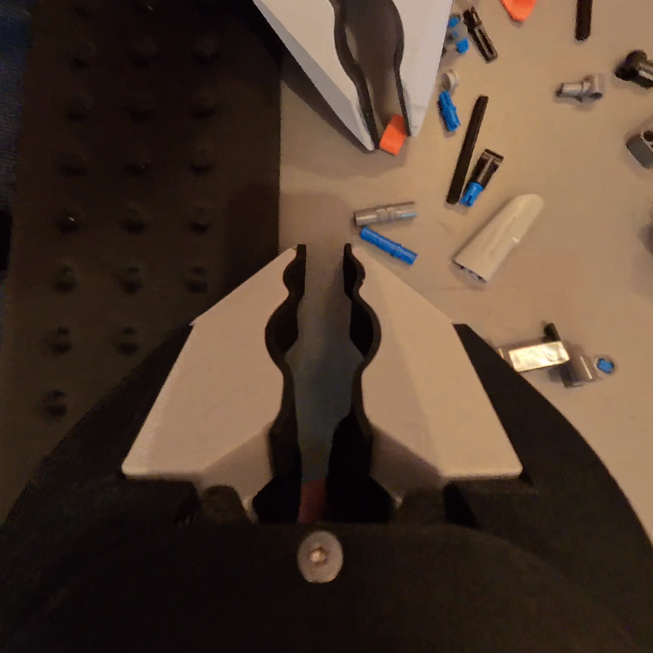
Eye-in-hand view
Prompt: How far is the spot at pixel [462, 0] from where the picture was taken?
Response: Close to 15.6 cm.

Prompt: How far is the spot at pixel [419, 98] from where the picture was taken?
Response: Close to 13.3 cm.

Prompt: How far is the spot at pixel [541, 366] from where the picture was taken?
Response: Close to 14.2 cm.

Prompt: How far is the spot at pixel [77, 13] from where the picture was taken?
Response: Close to 14.4 cm.

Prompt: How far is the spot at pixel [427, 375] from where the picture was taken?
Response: Close to 8.2 cm.

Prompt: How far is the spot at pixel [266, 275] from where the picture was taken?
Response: Close to 11.2 cm.

